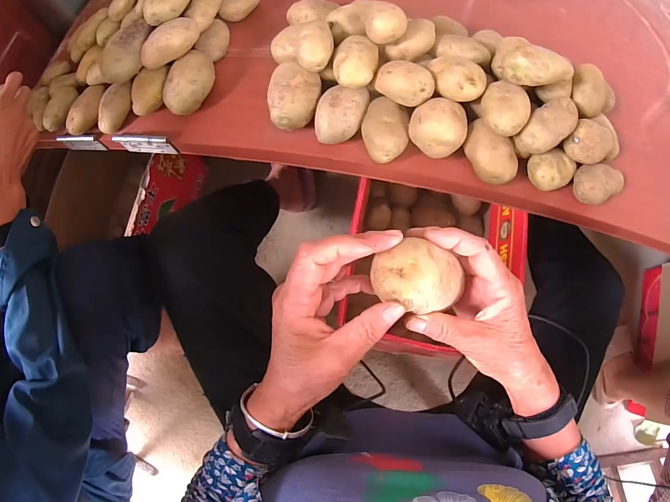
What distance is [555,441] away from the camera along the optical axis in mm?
241

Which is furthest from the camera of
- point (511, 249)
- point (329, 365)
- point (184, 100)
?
point (511, 249)

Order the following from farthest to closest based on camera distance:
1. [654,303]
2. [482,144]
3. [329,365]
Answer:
[654,303], [482,144], [329,365]

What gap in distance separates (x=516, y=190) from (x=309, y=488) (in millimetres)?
372

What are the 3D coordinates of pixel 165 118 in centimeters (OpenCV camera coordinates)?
(-24.1, -18.5, 45.7)

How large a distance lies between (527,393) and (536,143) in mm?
253

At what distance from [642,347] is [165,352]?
3.917ft

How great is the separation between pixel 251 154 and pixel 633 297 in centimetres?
93.1

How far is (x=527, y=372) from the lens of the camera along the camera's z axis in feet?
0.79

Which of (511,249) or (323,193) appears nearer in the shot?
(511,249)

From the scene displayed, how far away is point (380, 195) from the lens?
2.438 feet

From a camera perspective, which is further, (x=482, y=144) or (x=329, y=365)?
(x=482, y=144)

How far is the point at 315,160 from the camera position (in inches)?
16.81

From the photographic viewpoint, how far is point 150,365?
32.09 inches

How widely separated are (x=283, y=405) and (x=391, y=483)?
0.313 feet

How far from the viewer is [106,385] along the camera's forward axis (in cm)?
38.3

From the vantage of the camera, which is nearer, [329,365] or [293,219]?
[329,365]

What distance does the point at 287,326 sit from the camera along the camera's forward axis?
8.73 inches

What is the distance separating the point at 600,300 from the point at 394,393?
47.6cm

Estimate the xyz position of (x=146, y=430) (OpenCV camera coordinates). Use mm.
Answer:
(-495, 437, 774)

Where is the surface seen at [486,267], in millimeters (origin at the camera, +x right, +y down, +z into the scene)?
(103, 10, 238)

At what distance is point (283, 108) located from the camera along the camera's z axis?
0.39 meters

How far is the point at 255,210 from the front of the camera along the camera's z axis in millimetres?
614
